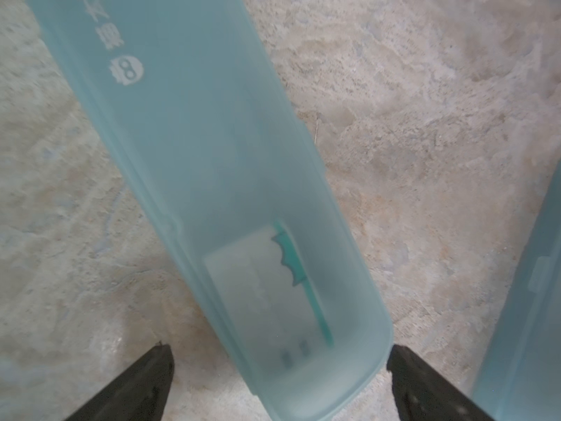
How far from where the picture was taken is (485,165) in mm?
159

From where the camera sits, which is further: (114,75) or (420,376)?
(114,75)

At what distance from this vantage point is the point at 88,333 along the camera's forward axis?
95 millimetres

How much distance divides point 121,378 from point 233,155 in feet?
0.29

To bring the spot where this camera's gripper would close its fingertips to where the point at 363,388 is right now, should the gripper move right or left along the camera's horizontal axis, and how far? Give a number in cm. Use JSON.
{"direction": "right", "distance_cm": 4.5}

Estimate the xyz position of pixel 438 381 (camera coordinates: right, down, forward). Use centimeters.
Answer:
(4.8, 4.8, 6.9)

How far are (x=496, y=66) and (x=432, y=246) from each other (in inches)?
5.03

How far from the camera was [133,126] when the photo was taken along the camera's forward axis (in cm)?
10.4

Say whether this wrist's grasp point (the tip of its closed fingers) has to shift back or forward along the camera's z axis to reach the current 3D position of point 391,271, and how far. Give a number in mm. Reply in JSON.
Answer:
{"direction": "forward", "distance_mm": 43}

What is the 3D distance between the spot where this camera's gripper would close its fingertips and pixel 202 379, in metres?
0.04

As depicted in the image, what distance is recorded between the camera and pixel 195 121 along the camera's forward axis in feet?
0.36

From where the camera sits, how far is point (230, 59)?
0.12 meters

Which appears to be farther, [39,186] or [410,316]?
[410,316]

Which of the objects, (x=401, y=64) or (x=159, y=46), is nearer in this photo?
(x=159, y=46)

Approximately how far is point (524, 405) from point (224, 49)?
10.73 inches

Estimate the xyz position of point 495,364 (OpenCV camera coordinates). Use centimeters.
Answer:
(14.6, 9.7, 15.4)

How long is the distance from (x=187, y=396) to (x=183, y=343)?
0.075 ft

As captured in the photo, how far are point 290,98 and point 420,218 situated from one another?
102mm

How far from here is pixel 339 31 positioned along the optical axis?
0.13 meters

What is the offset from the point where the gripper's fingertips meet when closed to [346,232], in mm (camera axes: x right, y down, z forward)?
(35, -42, 36)

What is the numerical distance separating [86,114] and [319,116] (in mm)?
106

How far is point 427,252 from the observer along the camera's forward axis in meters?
0.14

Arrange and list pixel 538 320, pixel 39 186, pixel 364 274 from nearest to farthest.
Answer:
1. pixel 39 186
2. pixel 364 274
3. pixel 538 320

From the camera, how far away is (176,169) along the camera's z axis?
4.26 inches

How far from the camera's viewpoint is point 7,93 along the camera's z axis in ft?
0.30

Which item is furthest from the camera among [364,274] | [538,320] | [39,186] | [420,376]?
[538,320]

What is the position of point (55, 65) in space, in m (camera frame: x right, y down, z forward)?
(-0.090, -0.055, 0.097)
